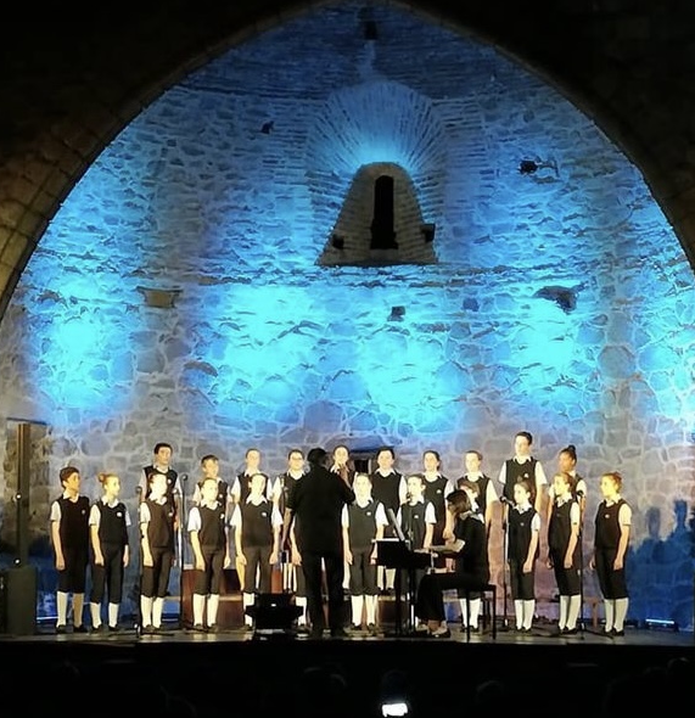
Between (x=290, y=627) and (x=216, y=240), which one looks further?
(x=216, y=240)

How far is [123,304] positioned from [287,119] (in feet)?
8.65

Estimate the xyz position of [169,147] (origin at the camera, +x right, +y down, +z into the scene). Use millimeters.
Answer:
(-1868, -2219, 15630)

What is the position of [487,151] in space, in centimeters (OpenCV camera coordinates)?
(147, -218, 1558)

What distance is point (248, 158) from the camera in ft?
52.2

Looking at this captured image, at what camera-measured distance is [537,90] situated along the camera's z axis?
49.9 feet

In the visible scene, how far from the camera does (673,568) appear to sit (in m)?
14.3

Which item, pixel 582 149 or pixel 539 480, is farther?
pixel 582 149

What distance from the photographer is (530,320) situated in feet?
51.3

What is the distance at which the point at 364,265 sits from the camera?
16.2 m

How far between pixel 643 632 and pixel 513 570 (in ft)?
4.24

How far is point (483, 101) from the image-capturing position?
50.5ft

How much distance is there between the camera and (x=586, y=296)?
1536cm

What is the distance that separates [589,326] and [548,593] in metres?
2.76

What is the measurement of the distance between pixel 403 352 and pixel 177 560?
3.26 m

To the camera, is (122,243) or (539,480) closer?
(539,480)

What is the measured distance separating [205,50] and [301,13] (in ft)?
2.70

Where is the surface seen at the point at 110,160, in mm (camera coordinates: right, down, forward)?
(-2445, -2049, 15318)

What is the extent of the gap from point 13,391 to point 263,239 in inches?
126

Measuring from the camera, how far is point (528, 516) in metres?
12.5

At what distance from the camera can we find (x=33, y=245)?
11.8m
